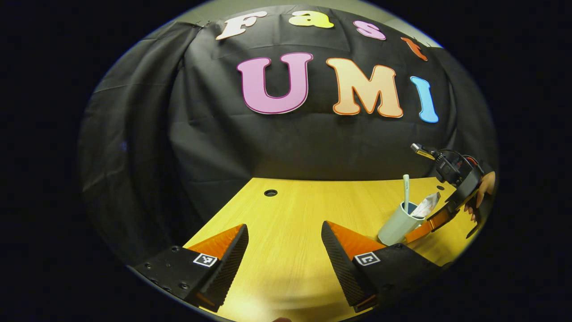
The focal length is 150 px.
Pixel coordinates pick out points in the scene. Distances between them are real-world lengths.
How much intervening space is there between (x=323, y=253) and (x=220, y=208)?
633mm

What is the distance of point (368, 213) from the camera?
364 mm

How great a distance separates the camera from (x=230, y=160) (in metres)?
0.618

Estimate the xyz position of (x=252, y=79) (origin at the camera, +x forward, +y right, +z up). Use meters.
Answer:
(0.483, -0.138, 0.394)

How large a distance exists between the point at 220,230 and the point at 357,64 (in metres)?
0.859

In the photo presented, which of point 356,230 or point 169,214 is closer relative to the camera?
point 356,230

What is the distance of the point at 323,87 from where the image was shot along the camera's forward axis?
0.480 metres

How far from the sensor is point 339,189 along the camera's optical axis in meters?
0.529

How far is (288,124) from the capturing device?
55.1cm

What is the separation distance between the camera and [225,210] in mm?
416

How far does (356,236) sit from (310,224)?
0.911 ft

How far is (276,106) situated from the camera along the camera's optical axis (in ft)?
1.720

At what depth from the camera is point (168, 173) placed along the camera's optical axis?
0.536 m

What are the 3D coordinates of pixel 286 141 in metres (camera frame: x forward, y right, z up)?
(0.579, 0.003, 0.103)

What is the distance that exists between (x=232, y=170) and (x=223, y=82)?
46.6 centimetres

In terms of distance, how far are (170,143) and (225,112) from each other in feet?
1.117

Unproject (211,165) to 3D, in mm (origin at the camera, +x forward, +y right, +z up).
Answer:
(608, -351, -11)

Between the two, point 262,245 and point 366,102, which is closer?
point 262,245

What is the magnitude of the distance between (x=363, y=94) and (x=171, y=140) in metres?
0.912

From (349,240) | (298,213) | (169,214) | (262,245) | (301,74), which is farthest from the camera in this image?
(169,214)

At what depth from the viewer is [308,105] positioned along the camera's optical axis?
0.514 m

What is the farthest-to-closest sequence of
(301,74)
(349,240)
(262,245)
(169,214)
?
(169,214) > (301,74) > (262,245) > (349,240)

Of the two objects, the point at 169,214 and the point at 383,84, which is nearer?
the point at 383,84
